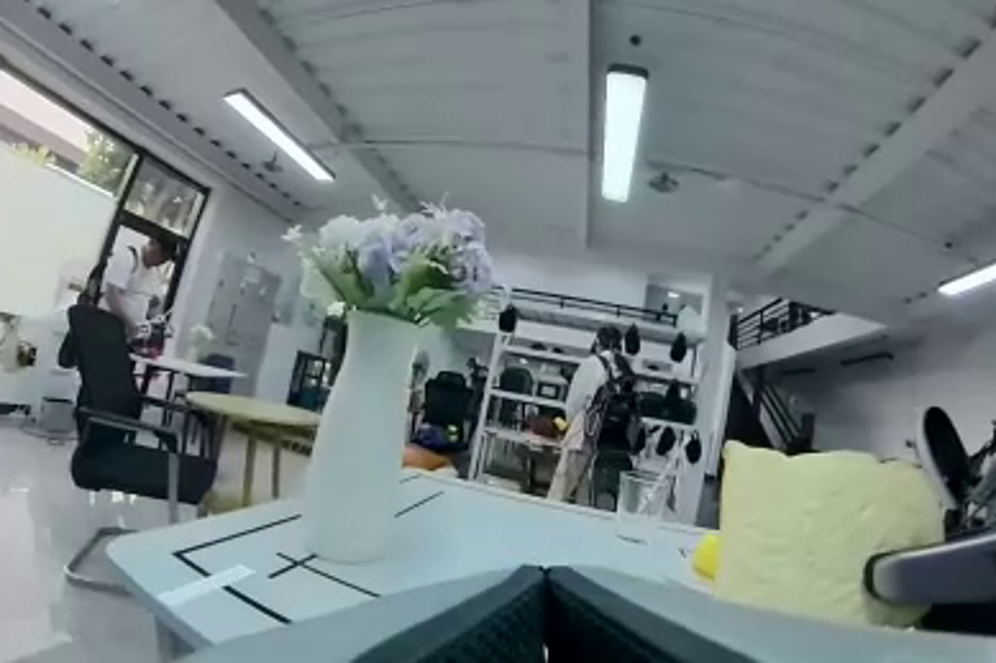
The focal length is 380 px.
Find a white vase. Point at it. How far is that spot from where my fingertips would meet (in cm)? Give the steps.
Where the fingertips would meet: pixel (567, 553), depth ~ 11.0 cm
White vase: pixel (352, 490), depth ~ 33.2 cm
Ahead = object depth - fingertip depth = 33.2 - 11.0 = 22.2 cm
Right of the fingertips ~ -18.5 cm
Down from the fingertips ~ 5.3 cm
Straight-line distance = sqrt(ahead**2 + right**2 + down**2) = sqrt(22.2**2 + (-18.5)**2 + 5.3**2) = 29.4 cm
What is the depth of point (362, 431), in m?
0.340
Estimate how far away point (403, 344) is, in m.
0.364
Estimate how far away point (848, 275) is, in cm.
347.4
